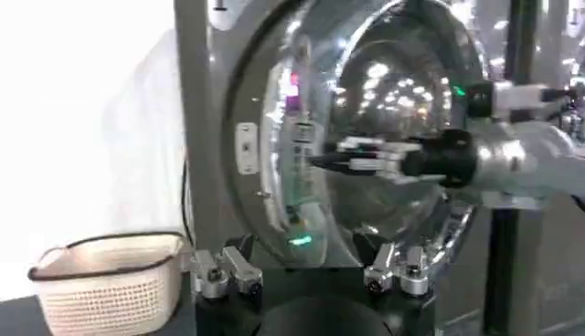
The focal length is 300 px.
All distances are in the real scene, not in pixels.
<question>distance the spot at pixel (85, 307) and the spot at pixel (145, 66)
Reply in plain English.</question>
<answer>Roughly 85.1 cm in a straight line.</answer>
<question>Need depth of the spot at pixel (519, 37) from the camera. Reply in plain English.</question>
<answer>Its depth is about 65.6 cm.</answer>
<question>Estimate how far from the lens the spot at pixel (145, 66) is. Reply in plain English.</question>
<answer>I'd estimate 116.2 cm.</answer>
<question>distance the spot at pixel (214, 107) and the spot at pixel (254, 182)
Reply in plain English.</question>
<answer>Looks like 13.7 cm.</answer>
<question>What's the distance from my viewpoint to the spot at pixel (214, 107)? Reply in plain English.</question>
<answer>Its depth is about 46.4 cm.</answer>
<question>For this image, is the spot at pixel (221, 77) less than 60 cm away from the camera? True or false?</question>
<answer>true</answer>
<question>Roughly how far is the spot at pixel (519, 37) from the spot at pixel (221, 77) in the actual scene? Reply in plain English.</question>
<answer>Looks like 65.5 cm.</answer>
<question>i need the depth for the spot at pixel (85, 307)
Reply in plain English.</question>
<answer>Looks like 84.7 cm.</answer>
